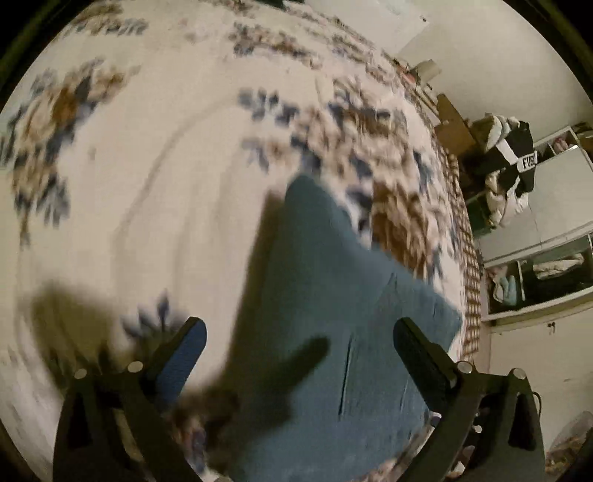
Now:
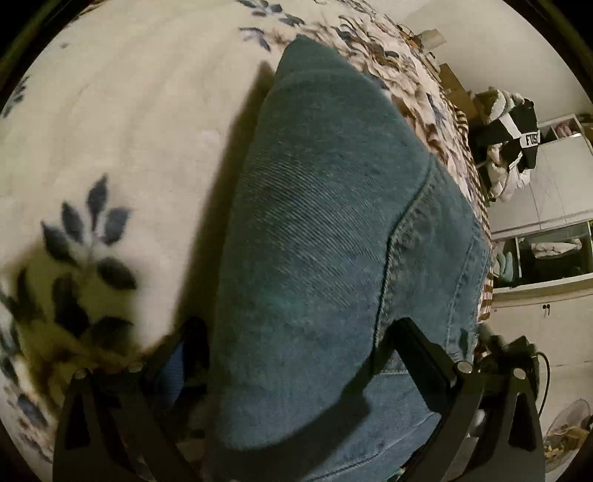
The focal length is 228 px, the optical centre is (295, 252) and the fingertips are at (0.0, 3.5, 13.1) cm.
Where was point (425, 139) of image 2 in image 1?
[406, 212]
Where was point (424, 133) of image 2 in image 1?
[406, 205]
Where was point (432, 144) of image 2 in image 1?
[413, 215]
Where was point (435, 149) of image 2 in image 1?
[415, 219]
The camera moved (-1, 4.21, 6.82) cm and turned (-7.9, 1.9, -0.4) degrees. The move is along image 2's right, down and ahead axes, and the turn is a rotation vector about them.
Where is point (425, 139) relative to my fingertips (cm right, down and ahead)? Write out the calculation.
Same point in image 1: (406, 212)
Lens distortion: too large to triangulate
Depth ≈ 21.7 cm
Right of the camera ≈ 15.7 cm
Down from the camera ≈ -13.6 cm
From the fingertips = (right, down, depth) - fingertips = (15.7, -13.6, 21.7) - (0.0, 3.5, 13.1) = (15.7, -17.1, 8.6) cm
Between the fingers? no
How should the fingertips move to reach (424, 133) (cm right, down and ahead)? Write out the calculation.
Same point in image 1: (406, 205)
Lens distortion: too large to triangulate
Depth ≈ 21.9 cm
Right of the camera ≈ 16.0 cm
Down from the camera ≈ -14.7 cm
From the fingertips = (right, down, depth) - fingertips = (16.0, -14.7, 21.9) - (0.0, 3.5, 13.1) = (16.0, -18.2, 8.8) cm
Between the fingers? no
